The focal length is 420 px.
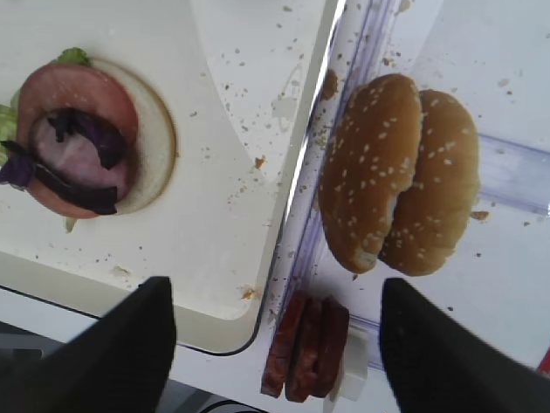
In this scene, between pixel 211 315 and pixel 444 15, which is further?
pixel 211 315

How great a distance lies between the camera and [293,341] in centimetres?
23.4

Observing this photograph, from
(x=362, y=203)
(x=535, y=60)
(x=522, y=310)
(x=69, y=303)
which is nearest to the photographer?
(x=362, y=203)

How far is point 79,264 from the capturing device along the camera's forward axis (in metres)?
0.311

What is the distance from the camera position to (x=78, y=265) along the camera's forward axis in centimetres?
31.1

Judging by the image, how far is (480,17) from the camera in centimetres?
21.1

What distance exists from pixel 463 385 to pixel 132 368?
0.210 feet

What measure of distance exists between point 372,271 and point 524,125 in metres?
0.119

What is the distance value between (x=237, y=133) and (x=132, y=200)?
0.079 m

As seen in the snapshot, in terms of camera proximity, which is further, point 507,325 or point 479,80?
point 507,325

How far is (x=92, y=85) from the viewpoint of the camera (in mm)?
232

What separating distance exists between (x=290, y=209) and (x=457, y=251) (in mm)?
104

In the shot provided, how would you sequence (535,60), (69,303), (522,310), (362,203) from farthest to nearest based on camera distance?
(69,303), (522,310), (535,60), (362,203)

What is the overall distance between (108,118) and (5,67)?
0.288 feet

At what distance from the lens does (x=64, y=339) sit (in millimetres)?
345

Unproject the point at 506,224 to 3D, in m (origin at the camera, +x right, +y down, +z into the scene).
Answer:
(0.133, 0.010, 0.246)

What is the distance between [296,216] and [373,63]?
3.97 inches

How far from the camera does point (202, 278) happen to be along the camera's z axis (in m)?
0.296

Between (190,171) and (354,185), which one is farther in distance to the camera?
(190,171)

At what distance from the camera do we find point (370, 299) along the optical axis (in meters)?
0.279

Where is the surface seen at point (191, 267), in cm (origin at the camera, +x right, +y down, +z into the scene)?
(-5.7, 4.2, 29.4)

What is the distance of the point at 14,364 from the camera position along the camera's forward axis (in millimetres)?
538

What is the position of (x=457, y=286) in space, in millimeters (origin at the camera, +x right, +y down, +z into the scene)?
(113, 49, 265)
